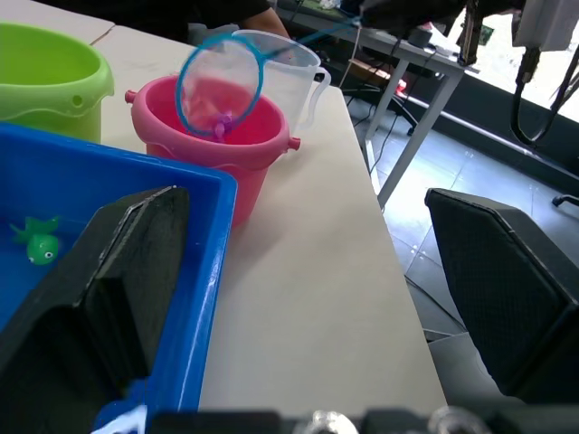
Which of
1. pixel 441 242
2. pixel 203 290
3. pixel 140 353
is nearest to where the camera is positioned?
pixel 140 353

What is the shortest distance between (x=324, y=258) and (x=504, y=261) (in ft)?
0.785

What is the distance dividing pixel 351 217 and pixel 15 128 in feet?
0.910

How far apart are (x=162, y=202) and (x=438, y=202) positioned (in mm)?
67

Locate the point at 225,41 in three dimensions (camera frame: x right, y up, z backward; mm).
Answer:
(-46, 125, -255)

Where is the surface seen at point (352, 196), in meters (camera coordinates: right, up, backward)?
(0.070, 0.021, -0.395)

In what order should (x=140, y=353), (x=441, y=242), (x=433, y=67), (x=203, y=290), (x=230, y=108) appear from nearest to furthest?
(x=140, y=353)
(x=441, y=242)
(x=203, y=290)
(x=230, y=108)
(x=433, y=67)

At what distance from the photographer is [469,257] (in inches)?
3.18

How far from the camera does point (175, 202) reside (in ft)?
0.291

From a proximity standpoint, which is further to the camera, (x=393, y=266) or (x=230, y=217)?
(x=393, y=266)

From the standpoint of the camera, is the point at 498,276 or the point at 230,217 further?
the point at 230,217

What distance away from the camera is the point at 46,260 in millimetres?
207

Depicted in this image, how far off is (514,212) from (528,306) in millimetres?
19

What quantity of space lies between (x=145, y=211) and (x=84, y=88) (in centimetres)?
21.3

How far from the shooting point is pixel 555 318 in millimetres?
57

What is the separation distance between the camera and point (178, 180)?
214 mm

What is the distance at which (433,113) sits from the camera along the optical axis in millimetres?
1259

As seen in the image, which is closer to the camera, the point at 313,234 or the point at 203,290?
the point at 203,290

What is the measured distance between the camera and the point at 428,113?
129.2 cm

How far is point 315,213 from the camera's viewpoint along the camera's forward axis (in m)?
0.351

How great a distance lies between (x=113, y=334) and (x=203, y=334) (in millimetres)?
85

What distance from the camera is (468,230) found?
8.0 centimetres

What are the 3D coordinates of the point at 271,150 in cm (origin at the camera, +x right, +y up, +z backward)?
(-1.2, 4.4, -24.3)
